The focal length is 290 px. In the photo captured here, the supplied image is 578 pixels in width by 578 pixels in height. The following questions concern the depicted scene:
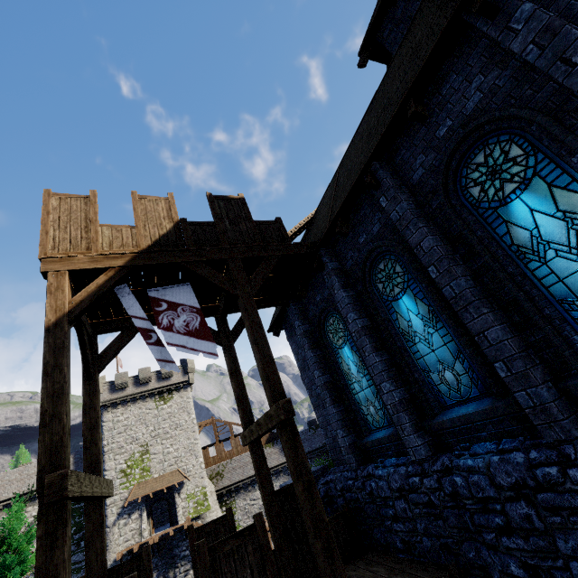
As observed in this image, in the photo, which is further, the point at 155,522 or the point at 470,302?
the point at 155,522

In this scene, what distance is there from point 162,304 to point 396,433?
22.0ft

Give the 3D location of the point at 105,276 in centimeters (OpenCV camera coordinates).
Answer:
(-405, -27, 636)

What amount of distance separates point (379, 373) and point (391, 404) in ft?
2.41

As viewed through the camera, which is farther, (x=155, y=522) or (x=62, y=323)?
(x=155, y=522)

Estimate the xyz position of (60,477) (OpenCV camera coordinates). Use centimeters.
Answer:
(-313, 259, 397)

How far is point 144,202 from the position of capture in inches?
312

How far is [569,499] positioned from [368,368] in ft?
13.2

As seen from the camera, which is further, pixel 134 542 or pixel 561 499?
pixel 134 542

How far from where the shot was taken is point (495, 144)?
4758 mm

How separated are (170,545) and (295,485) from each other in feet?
114

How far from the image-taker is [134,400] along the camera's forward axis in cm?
3475

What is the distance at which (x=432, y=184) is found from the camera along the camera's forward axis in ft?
18.9

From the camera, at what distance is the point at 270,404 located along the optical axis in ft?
19.9

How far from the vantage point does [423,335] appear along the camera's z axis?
646 cm

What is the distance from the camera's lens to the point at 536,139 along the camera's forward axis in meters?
4.27

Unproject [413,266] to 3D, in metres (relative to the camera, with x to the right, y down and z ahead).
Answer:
(2.69, -0.48, 6.26)

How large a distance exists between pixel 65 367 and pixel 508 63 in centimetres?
883

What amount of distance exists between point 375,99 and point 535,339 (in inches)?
298

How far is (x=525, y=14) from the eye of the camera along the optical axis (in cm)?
383

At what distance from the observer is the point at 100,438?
7176 mm

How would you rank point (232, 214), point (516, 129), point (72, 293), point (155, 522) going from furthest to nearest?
point (155, 522)
point (232, 214)
point (72, 293)
point (516, 129)

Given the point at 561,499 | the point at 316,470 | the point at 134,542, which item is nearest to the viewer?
the point at 561,499
